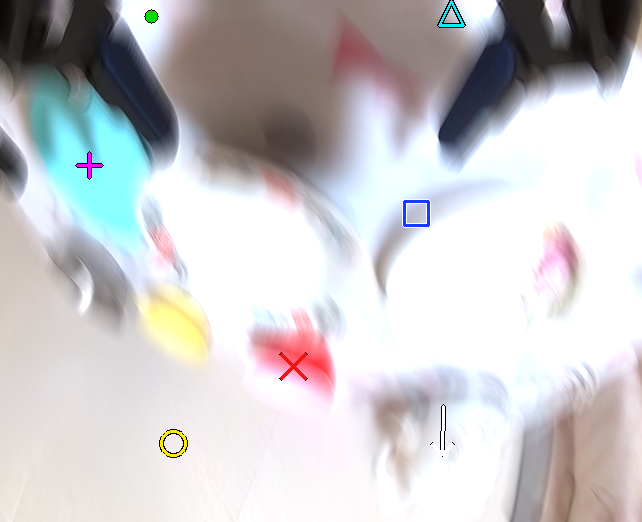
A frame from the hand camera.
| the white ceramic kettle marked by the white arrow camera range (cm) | 28.8 |
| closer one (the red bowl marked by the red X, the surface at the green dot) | surface at the green dot |
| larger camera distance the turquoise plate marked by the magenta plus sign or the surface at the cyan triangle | turquoise plate marked by the magenta plus sign |
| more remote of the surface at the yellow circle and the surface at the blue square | surface at the yellow circle |
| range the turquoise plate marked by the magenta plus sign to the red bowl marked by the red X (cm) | 29.6 |
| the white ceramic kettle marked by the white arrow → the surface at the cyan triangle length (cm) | 38.7 |
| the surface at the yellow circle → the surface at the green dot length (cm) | 53.9 |
